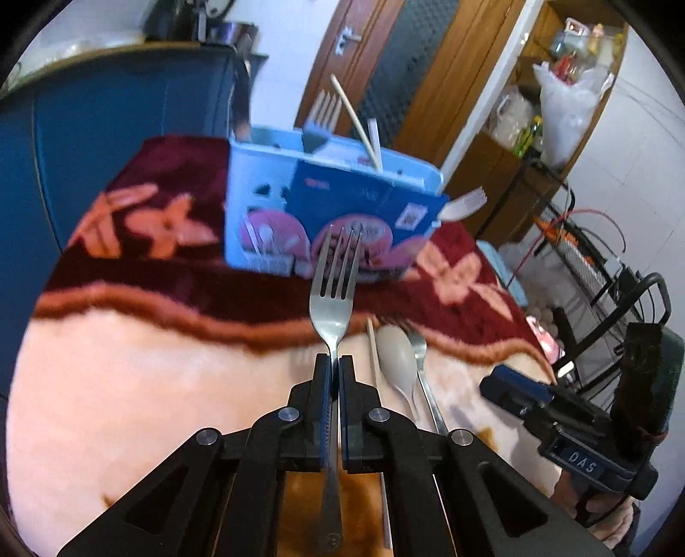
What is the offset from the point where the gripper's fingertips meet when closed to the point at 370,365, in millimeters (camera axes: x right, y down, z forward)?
(26, 19, 62)

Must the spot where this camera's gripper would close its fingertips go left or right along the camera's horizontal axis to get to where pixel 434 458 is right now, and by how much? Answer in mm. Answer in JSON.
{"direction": "right", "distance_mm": 29}

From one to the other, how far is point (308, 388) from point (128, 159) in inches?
32.03

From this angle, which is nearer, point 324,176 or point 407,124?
point 324,176

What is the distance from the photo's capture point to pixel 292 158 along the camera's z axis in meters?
0.146

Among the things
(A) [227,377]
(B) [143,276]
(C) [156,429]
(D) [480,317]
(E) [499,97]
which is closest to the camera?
(C) [156,429]

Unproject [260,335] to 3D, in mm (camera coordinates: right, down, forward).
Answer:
(-54, 30, 178)

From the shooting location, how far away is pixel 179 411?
0.125 m

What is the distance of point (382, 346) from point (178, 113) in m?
0.969

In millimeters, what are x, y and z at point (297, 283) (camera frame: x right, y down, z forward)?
(-33, -8, 223)

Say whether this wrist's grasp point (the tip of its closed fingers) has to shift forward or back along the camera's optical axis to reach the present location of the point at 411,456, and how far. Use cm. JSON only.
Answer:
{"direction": "back", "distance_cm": 7.0}

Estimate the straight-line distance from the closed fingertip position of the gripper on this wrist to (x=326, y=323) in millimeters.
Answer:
20

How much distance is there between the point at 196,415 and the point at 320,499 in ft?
0.286

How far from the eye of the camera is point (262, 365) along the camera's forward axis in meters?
0.164

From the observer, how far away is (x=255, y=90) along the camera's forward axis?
1.088 m

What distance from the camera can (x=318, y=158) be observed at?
149 mm

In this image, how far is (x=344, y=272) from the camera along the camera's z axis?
0.144 meters

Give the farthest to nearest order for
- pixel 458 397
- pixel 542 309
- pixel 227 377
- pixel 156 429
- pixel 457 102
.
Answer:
1. pixel 457 102
2. pixel 542 309
3. pixel 458 397
4. pixel 227 377
5. pixel 156 429

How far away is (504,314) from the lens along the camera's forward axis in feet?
0.998

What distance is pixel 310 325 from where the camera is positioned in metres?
0.198

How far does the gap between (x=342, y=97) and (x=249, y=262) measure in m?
0.168

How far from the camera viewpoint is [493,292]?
1.077ft

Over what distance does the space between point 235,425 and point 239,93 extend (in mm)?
200

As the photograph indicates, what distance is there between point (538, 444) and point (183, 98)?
3.840ft

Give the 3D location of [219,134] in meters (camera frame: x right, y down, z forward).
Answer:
(-0.556, -0.753, 0.999)

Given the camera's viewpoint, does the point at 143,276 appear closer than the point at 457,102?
Yes

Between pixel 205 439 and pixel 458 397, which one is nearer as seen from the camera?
pixel 205 439
